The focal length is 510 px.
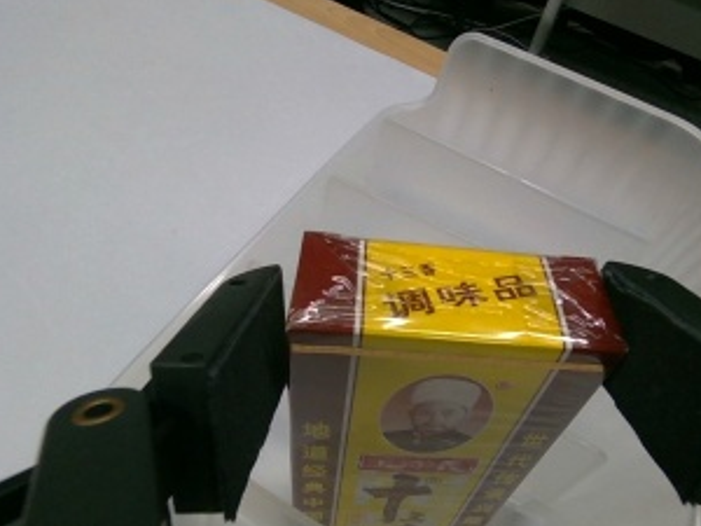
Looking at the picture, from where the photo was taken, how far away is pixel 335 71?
0.35 m

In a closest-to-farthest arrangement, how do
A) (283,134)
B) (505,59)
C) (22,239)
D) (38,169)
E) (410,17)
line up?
(505,59) < (22,239) < (38,169) < (283,134) < (410,17)

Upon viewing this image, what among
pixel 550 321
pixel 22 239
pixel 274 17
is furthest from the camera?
pixel 274 17

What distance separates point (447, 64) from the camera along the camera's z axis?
9.14 inches

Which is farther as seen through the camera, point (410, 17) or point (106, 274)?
point (410, 17)

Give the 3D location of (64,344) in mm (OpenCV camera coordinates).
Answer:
(-114, 33, 214)

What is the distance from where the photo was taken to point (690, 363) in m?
0.07

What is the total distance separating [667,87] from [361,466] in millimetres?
2105

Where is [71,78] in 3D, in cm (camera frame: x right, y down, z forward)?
(-16.3, -10.8, 31.3)

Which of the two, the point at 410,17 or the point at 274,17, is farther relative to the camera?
the point at 410,17

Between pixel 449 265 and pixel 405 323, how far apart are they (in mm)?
14

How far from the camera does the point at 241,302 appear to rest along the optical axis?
0.08 meters

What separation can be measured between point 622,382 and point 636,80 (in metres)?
2.05

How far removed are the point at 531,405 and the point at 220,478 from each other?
0.166 feet

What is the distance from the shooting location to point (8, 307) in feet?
0.73

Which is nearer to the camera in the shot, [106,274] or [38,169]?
[106,274]

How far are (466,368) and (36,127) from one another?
0.954 feet

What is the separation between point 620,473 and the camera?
0.14 m

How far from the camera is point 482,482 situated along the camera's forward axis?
0.362ft

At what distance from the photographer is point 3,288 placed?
22.6 centimetres

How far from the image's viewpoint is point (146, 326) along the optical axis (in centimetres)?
22.3

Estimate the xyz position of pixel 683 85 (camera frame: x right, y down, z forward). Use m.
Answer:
(1.218, -0.650, 1.736)

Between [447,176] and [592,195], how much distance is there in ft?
0.24
